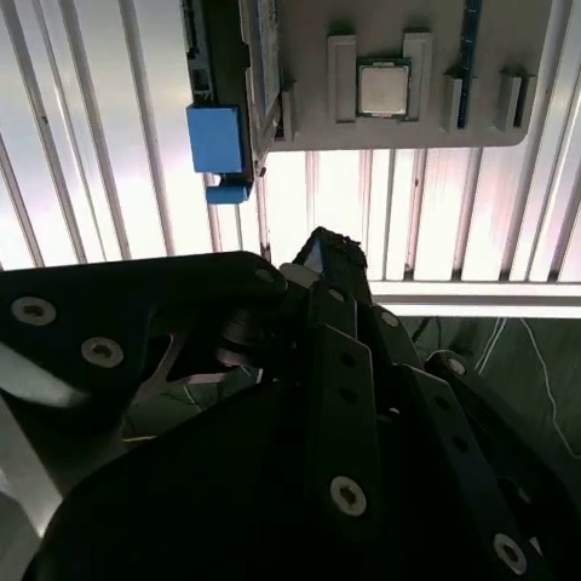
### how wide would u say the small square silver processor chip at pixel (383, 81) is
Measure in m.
0.031 meters

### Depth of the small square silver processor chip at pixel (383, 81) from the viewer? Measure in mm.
311 millimeters

